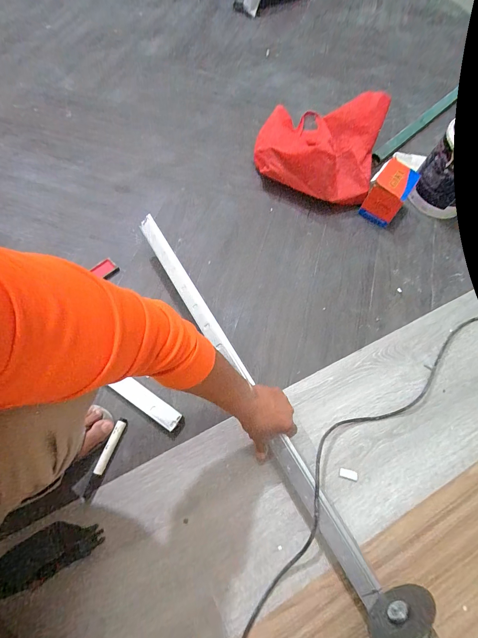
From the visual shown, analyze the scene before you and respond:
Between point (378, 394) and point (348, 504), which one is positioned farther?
point (378, 394)

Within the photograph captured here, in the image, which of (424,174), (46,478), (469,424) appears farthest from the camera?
(424,174)

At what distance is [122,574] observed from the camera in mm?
509

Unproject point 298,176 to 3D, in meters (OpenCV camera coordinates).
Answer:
(0.163, -0.389, 0.824)

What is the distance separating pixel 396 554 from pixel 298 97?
130.3cm

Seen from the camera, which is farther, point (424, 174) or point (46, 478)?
point (424, 174)

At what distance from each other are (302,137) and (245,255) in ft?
1.609

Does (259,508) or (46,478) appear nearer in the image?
(46,478)

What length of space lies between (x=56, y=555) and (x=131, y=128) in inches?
43.91

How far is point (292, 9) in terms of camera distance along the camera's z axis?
3.946 ft

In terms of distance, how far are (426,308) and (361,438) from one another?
0.371 m

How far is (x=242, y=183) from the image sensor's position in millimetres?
888

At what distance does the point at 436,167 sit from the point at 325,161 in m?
0.296

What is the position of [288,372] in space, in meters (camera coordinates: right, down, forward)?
(0.111, 0.120, 0.671)

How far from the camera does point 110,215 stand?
32.61 inches

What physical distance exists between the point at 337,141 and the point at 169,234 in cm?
51.0

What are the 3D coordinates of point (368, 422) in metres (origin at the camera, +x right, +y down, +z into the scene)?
(0.272, 0.216, 0.631)

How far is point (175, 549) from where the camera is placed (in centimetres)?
52.8

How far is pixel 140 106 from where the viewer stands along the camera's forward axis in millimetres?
1054

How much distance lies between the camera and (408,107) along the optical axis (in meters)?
1.170

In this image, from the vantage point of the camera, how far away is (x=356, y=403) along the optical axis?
0.646 m

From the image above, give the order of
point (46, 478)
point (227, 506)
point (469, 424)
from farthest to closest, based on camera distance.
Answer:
point (469, 424) → point (227, 506) → point (46, 478)

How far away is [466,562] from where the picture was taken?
538 millimetres
